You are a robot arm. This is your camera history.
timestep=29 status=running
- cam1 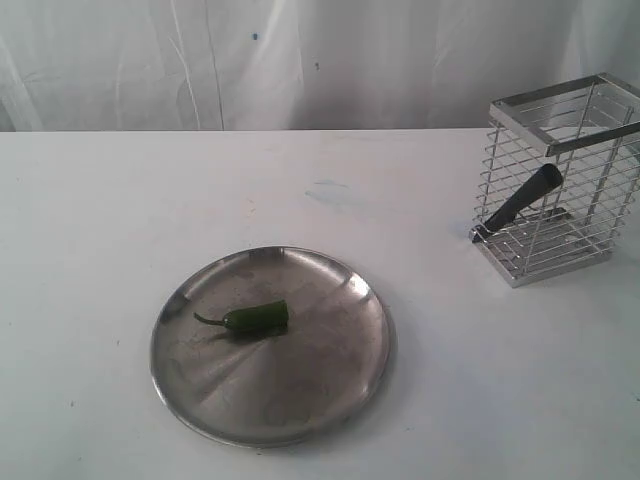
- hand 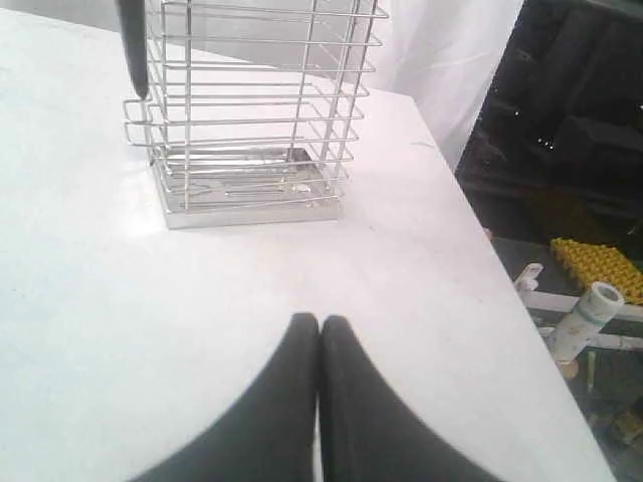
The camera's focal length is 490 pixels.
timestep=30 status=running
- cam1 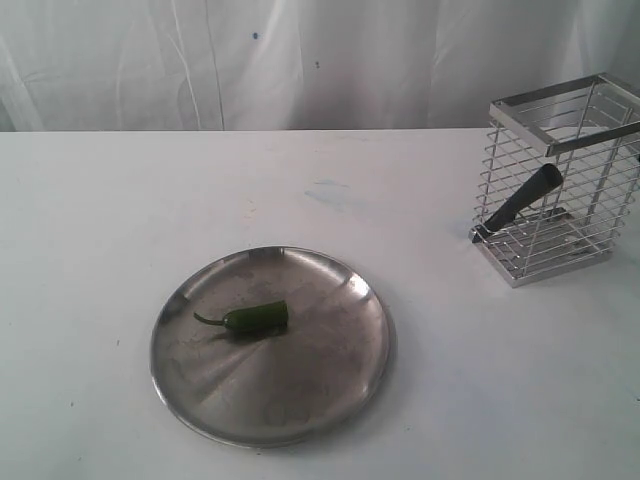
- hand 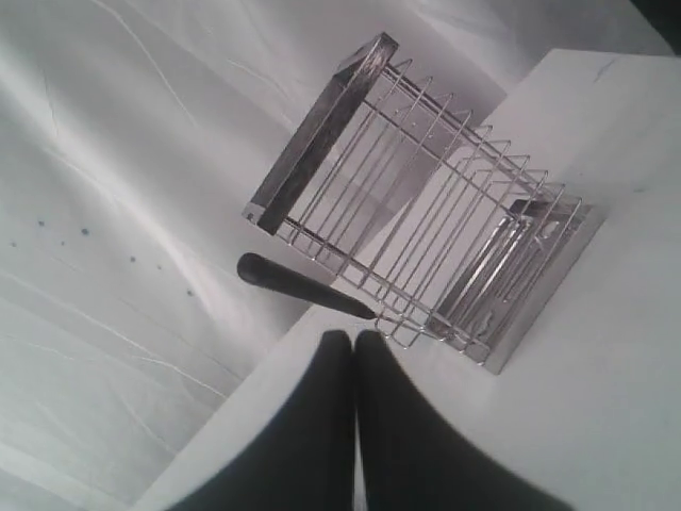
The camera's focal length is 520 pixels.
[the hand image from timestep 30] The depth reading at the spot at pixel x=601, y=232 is 393 mm.
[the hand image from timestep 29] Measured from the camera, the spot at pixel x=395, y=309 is 362 mm away.
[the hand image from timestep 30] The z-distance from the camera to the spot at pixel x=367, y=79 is 344 mm.
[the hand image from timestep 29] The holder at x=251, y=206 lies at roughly 419 mm from the camera.
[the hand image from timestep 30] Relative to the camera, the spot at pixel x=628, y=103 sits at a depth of 482 mm.
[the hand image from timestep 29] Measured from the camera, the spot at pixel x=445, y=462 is 63 mm away.
